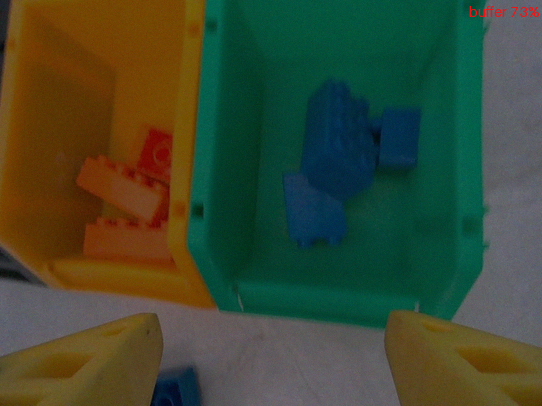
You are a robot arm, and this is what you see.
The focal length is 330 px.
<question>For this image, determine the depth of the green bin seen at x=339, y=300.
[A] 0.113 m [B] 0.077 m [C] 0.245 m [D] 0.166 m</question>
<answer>D</answer>
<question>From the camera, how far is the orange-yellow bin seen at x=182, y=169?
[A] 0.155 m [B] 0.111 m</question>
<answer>A</answer>
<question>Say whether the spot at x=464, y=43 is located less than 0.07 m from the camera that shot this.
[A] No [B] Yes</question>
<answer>A</answer>
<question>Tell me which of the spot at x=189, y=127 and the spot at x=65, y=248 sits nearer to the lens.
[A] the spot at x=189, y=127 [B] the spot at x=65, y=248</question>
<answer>A</answer>
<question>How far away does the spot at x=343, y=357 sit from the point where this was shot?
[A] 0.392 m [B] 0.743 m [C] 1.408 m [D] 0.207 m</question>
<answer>D</answer>
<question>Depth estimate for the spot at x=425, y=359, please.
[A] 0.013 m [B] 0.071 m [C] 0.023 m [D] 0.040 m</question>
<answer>B</answer>
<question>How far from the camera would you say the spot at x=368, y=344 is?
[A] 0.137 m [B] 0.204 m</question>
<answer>B</answer>
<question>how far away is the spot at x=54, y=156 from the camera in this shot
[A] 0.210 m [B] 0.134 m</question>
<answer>A</answer>
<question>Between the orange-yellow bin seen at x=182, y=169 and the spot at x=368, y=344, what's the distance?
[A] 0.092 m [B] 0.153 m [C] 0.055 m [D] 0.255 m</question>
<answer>B</answer>
